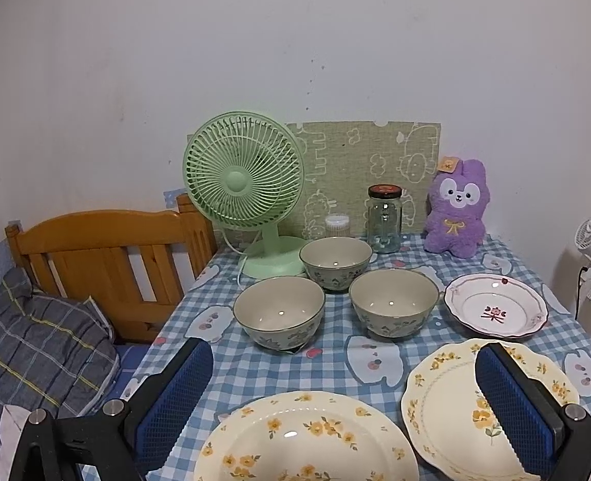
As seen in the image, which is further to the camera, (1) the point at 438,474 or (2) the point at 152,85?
(2) the point at 152,85

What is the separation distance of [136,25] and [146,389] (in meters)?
0.881

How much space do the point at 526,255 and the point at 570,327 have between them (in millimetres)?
439

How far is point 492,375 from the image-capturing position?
0.084 m

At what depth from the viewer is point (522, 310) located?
413 mm

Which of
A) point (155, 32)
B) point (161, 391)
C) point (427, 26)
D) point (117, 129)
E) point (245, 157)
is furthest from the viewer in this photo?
point (117, 129)

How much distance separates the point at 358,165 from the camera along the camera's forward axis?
0.699 m

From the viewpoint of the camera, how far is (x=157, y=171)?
758mm

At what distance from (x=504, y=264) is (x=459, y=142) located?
0.304m

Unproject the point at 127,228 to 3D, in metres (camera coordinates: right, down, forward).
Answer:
(-0.477, -0.035, 0.798)

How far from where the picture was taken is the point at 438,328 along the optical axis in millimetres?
430

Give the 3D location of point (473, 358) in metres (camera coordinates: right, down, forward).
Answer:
(0.222, 0.152, 0.334)

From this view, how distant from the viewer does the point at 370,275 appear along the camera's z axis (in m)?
0.469

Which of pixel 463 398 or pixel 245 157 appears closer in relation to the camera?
pixel 463 398

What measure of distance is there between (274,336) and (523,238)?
29.27 inches

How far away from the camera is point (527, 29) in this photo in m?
0.485

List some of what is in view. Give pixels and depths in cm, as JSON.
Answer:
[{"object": "blue checked tablecloth", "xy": [340, 364], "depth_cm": 39.5}, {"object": "red flower", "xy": [496, 306], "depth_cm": 43.9}, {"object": "green desk fan", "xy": [245, 189], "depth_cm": 51.3}]

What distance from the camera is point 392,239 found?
2.159 feet
